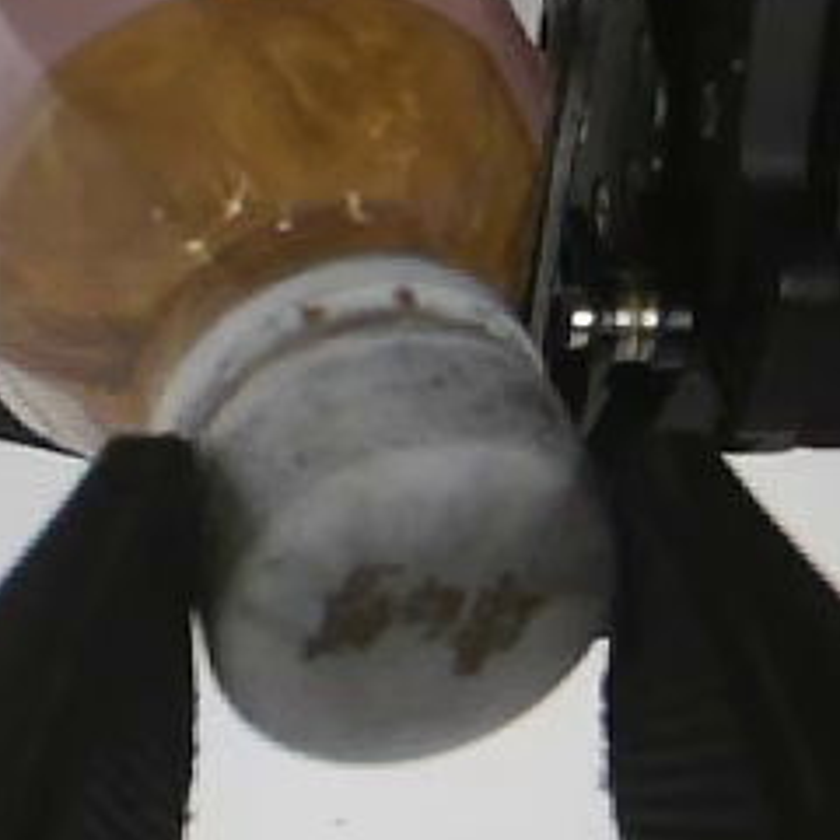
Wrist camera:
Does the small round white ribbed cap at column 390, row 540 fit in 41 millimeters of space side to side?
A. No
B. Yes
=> B. Yes
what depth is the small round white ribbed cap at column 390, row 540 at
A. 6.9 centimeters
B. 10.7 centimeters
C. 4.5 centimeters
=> B. 10.7 centimeters
